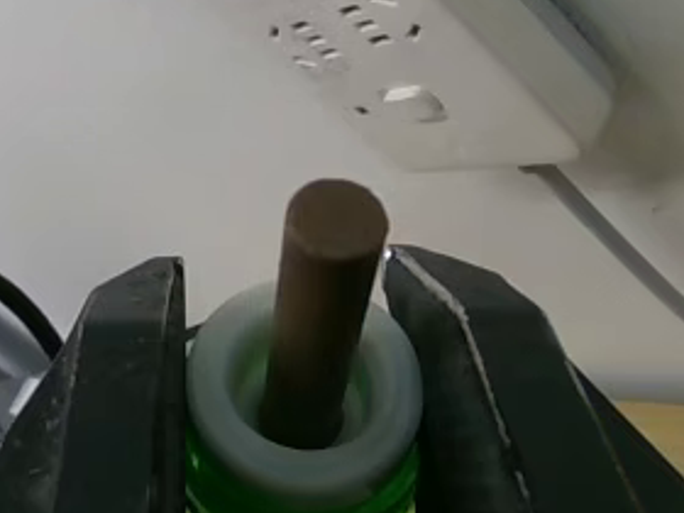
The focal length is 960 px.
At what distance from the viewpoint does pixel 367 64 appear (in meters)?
0.292

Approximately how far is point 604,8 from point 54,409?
0.247 meters

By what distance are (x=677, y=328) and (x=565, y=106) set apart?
174 millimetres

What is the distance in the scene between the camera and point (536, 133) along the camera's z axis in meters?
0.285

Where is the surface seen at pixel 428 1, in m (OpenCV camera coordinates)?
(0.022, -0.067, 0.254)

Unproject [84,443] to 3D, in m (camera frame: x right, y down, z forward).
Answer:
(-0.018, 0.013, 0.067)

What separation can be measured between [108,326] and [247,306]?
0.014 metres

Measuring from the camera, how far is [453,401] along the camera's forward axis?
81 millimetres

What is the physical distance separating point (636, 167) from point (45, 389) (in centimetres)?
29.6

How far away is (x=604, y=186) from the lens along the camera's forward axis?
35.7cm

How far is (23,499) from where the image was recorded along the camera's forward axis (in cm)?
6.4

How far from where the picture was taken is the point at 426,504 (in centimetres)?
8.8

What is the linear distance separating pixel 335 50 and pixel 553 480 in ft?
0.780

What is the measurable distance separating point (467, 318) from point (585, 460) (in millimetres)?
16

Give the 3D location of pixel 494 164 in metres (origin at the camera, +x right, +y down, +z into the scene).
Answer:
(0.047, -0.029, 0.312)

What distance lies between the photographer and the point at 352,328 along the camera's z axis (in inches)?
3.00

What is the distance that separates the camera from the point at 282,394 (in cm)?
8.2

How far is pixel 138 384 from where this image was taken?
2.88 inches
